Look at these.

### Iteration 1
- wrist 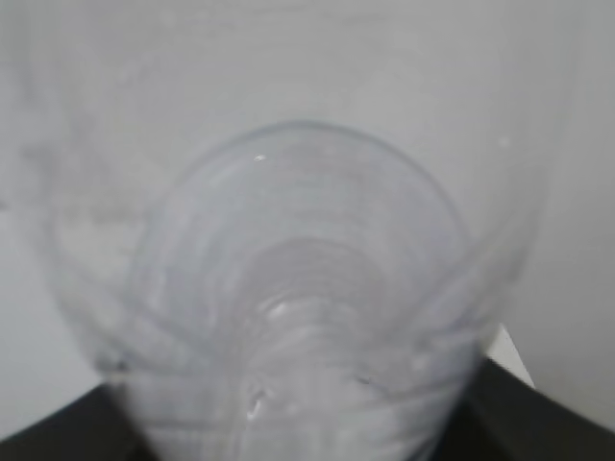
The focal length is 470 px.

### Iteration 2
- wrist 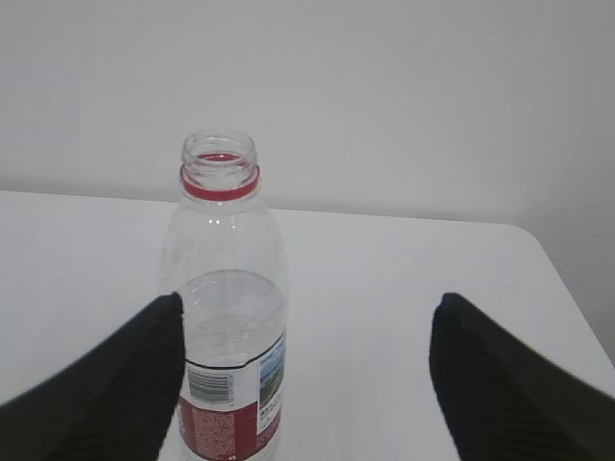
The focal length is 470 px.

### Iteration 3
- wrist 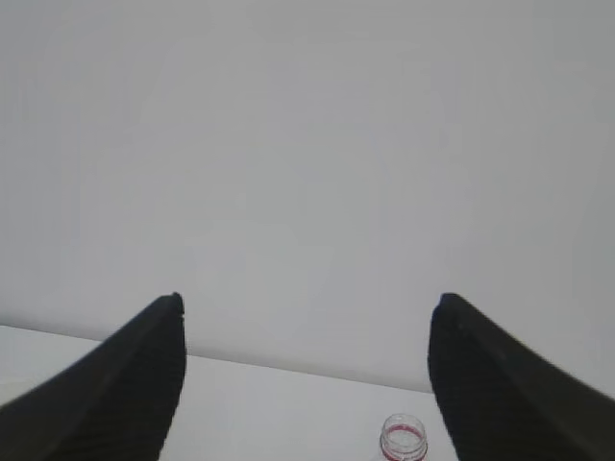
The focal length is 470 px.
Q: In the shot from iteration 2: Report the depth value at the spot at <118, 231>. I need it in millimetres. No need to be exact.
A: approximately 471 mm
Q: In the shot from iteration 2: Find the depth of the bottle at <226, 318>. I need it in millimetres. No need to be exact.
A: approximately 209 mm
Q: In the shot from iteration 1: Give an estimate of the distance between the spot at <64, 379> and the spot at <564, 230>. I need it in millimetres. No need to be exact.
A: approximately 516 mm
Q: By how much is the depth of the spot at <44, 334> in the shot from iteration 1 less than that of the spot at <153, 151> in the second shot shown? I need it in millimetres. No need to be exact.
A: 108 mm
